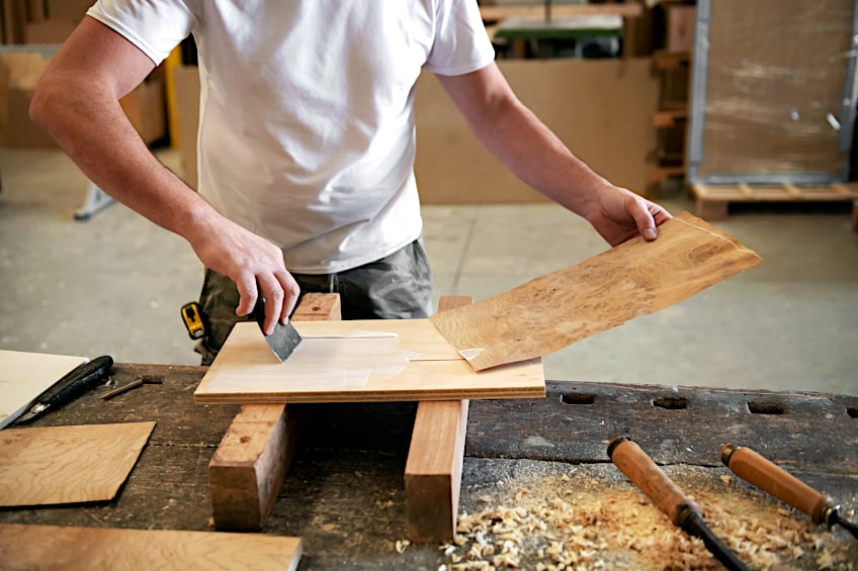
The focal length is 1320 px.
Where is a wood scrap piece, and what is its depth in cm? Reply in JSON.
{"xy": [595, 294], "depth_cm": 177.1}
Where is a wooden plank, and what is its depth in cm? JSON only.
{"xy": [352, 377], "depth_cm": 164.8}
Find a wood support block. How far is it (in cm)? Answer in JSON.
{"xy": [435, 462], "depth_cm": 149.0}
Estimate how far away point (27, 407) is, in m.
1.802
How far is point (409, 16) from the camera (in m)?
1.973
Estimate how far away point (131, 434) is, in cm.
171.5
